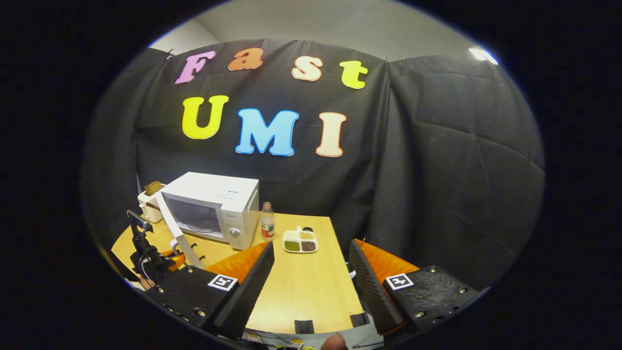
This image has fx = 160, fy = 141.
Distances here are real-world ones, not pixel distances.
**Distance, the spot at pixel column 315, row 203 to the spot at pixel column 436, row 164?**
717 mm

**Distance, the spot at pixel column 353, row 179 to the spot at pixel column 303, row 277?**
667 mm

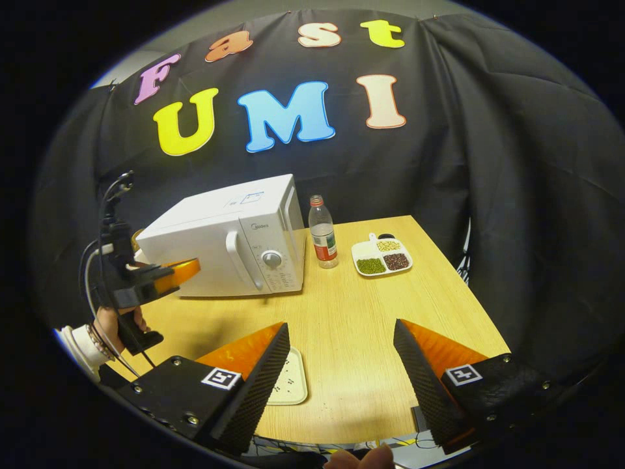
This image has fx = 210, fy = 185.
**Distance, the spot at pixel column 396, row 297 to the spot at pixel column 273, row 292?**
294 mm

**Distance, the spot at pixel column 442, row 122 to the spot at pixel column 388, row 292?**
750 mm

